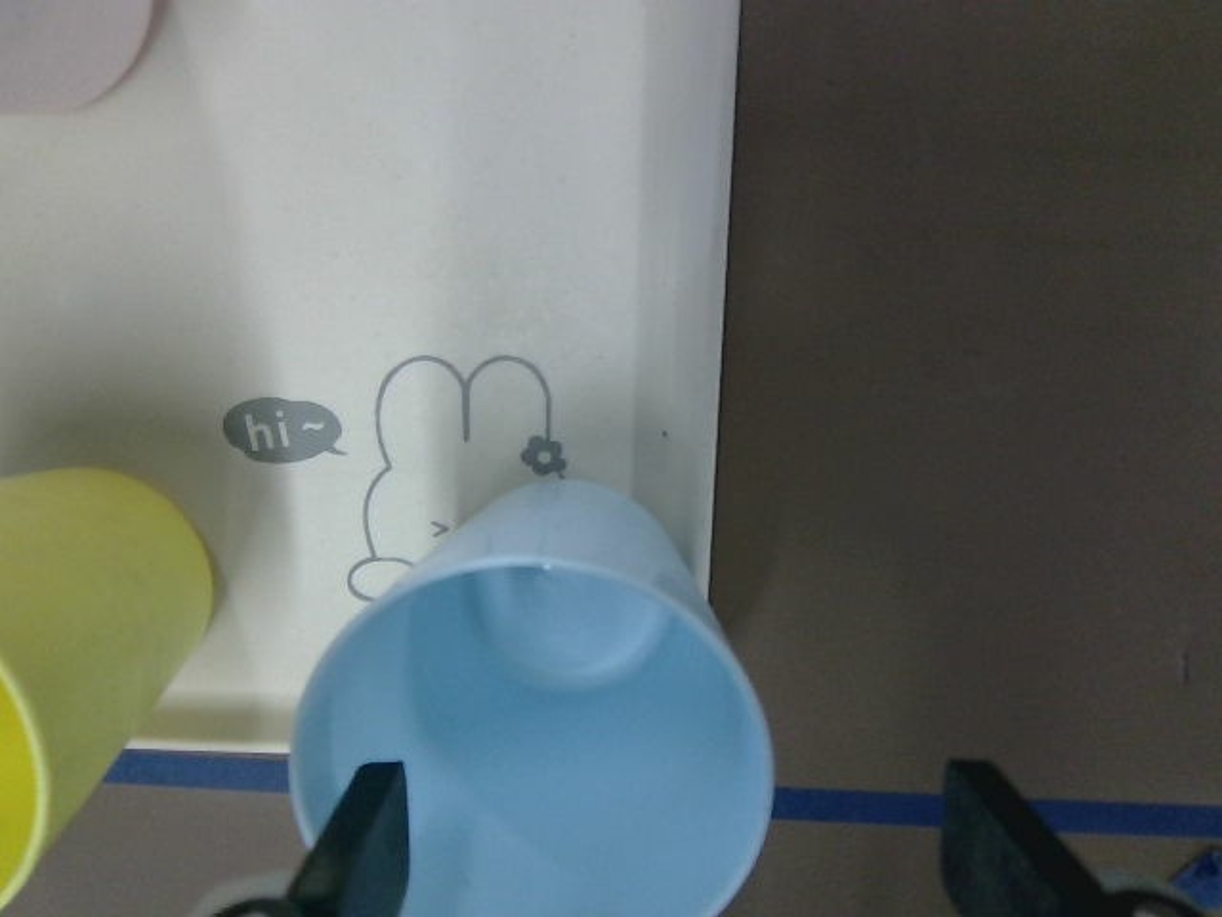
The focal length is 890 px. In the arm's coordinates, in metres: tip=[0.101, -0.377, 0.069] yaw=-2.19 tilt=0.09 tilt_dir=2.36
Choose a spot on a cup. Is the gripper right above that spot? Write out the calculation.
Cup: pixel (548, 677)
Spot straight below the gripper: (673, 667)
Error right in the picture ≈ -0.031 m
Error up in the picture ≈ -0.008 m
Picture right, in the arm's axes = (cos(yaw), sin(yaw)) = (cos(-2.19), sin(-2.19)) = (-0.580, -0.814)
Picture up, in the arm's axes = (-sin(yaw), cos(yaw)) = (0.814, -0.580)
Move = error right * picture right + error up * picture up = -0.031 * (-0.580, -0.814) + (-0.008) * (0.814, -0.580) = (0.011, 0.030) m
Target = tip + move = (0.101, -0.377) + (0.011, 0.030) = (0.112, -0.347) m
Distance to move = sqrt(0.011^2 + 0.030^2) = 0.032 m
Lined up (within 0.02 m)? 0.032 >= 0.02, so no
